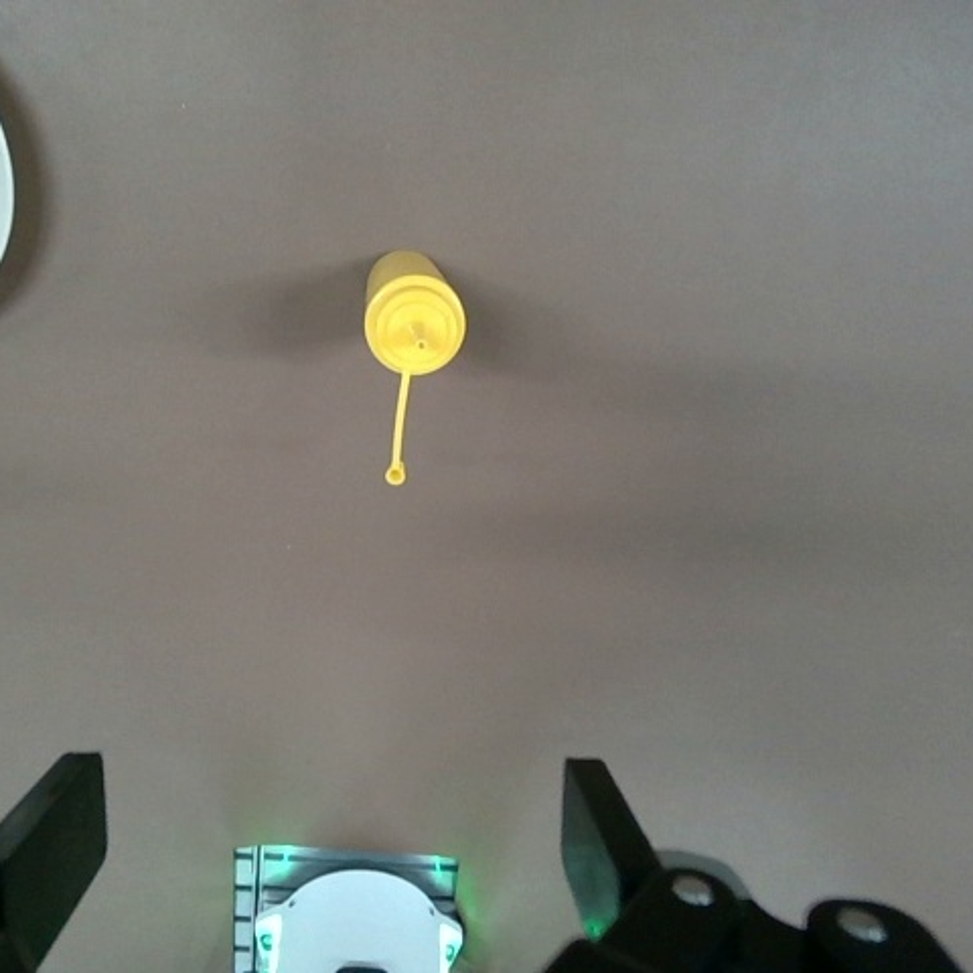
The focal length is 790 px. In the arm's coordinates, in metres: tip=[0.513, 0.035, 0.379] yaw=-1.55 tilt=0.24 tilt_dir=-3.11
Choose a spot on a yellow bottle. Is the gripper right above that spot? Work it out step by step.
Yellow bottle: at (416, 325)
Spot straight below the gripper: (367, 376)
Error right in the image: about 0.026 m
Error up in the image: about 0.057 m
Image right, in the arm's axes = (cos(yaw), sin(yaw)) = (cos(-1.55), sin(-1.55)) = (0.021, -1.000)
Image up, in the arm's axes = (-sin(yaw), cos(yaw)) = (1.000, 0.021)
Move = error right * image right + error up * image up = 0.026 * (0.021, -1.000) + 0.057 * (1.000, 0.021) = (0.058, -0.025) m
Goal = tip + move = (0.513, 0.035) + (0.058, -0.025) = (0.571, 0.010) m
Distance to move = sqrt(0.058^2 + (-0.025)^2) = 0.063 m
Lined up (within 0.02 m)? 0.063 >= 0.02, so no
